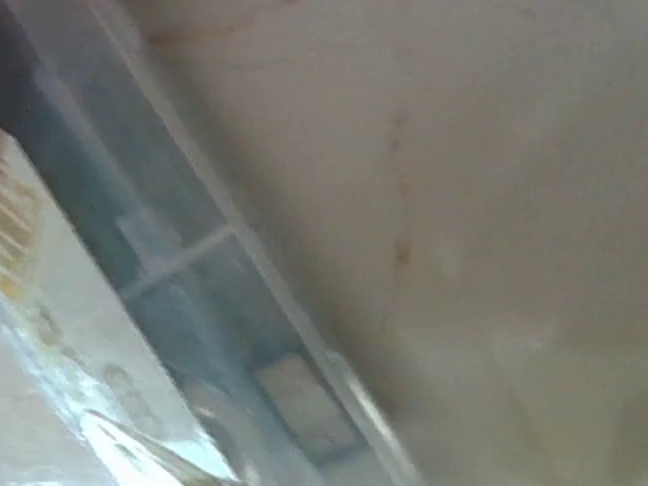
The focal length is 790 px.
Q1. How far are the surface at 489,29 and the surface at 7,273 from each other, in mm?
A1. around 73 mm

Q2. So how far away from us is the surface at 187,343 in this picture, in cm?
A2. around 11 cm

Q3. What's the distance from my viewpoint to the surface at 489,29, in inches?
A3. around 3 in

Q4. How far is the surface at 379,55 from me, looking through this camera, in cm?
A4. around 9 cm

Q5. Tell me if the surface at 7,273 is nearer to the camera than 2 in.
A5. no

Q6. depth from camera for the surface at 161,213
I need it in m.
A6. around 0.11 m

